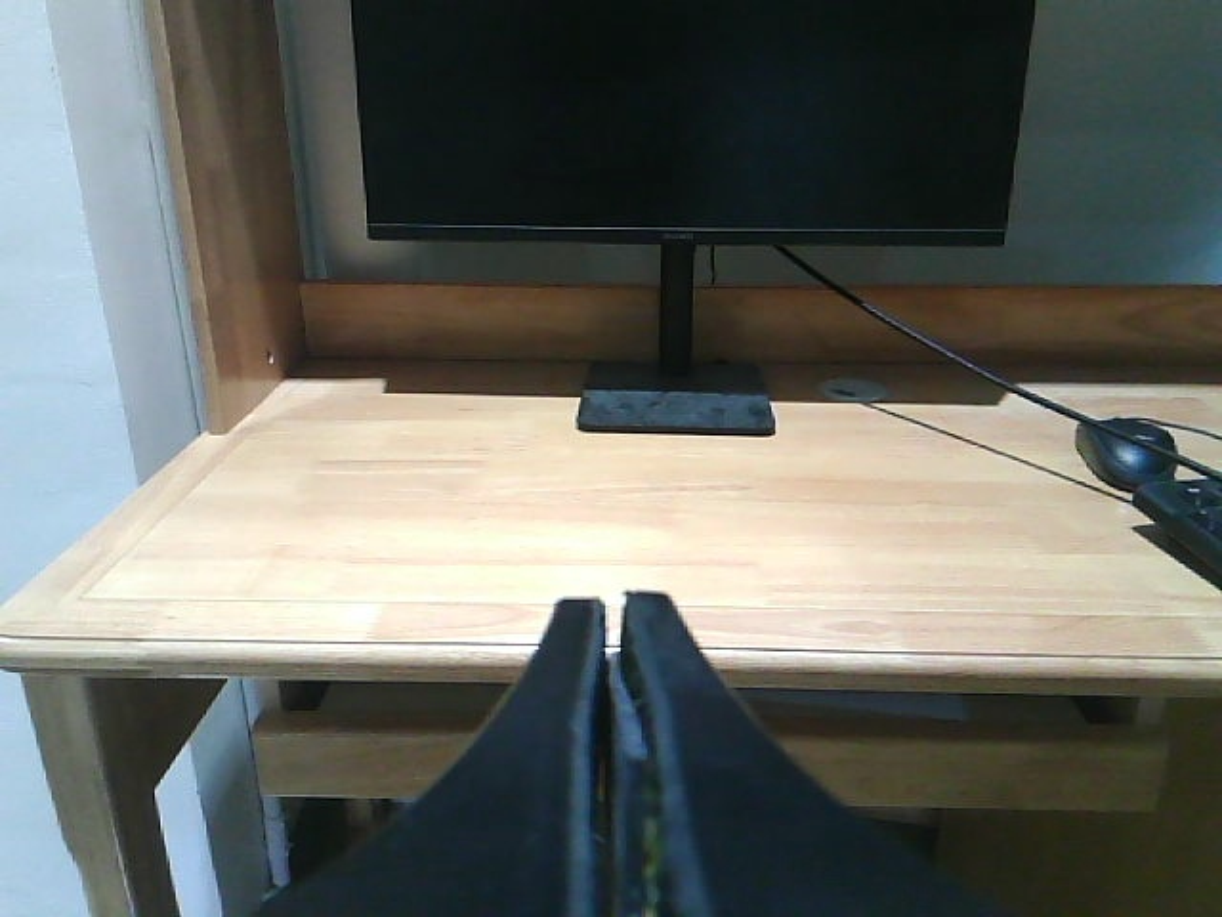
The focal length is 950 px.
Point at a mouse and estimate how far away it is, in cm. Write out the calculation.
Position in the image: (1127, 449)
Edges: (1081, 454), (1163, 454)
Size in pixels = 1163 - 1081 = 82 px
True size ~ 6.5 cm
Depth = focal length * true size / size in pixels = 950 * 6.5 / 82 = 75.3 cm
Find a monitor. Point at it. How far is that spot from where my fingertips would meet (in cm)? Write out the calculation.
Where the fingertips would meet: pixel (614, 663), depth ~ 12.0 cm
Monitor: pixel (688, 115), depth ~ 77.6 cm
Forward = object depth - fingertip depth = 77.6 - 12.0 = 65.6 cm
Right of the fingertips ~ 6.1 cm
Down from the fingertips ~ -28.4 cm
Distance = sqrt(forward**2 + right**2 + down**2) = sqrt(65.6**2 + 6.1**2 + (-28.4)**2) = 71.7 cm
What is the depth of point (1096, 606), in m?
0.568
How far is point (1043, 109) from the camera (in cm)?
95.4
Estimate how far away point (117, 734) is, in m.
0.587
